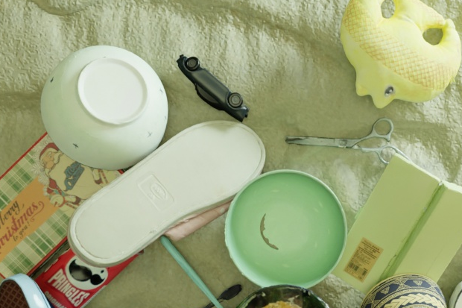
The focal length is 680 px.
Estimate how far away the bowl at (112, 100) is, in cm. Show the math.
Edge pixels: (40, 107), (168, 107)
Physical span across the view: about 15.4 cm
Span in the image = 168 - 40 = 128 px
Depth = focal length * physical span / span in the image = 680 * 15.4 / 128 = 81.8 cm
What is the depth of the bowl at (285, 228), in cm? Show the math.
Edge pixels: (224, 228), (347, 229)
Physical span across the view: about 15.7 cm
Span in the image = sqrt((347 - 224)^2 + (229 - 228)^2) = 123 px
Depth = focal length * physical span / span in the image = 680 * 15.7 / 123 = 86.8 cm
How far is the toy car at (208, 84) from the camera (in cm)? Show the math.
Edge pixels: (177, 60), (245, 118)
Physical span across the view: about 11.3 cm
Span in the image = sqrt((245 - 177)^2 + (118 - 60)^2) = 89 px
Depth = focal length * physical span / span in the image = 680 * 11.3 / 89 = 86.3 cm
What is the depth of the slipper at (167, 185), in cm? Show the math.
Edge pixels: (69, 243), (258, 136)
Physical span across the view: about 26.8 cm
Span in the image = sqrt((258 - 69)^2 + (243 - 136)^2) = 217 px
Depth = focal length * physical span / span in the image = 680 * 26.8 / 217 = 84.0 cm
